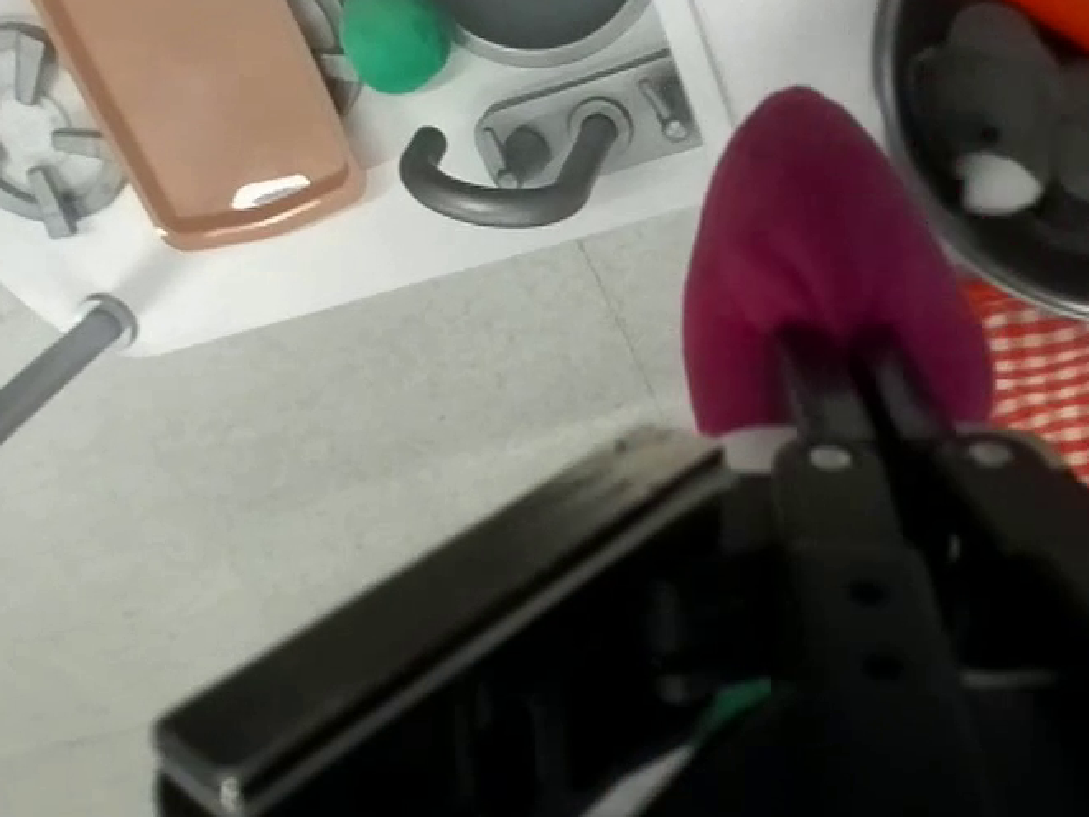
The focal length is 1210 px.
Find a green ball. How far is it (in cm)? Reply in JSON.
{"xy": [394, 23], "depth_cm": 67.0}
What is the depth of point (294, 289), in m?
0.801
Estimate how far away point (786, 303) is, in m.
0.164
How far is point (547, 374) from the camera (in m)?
1.329
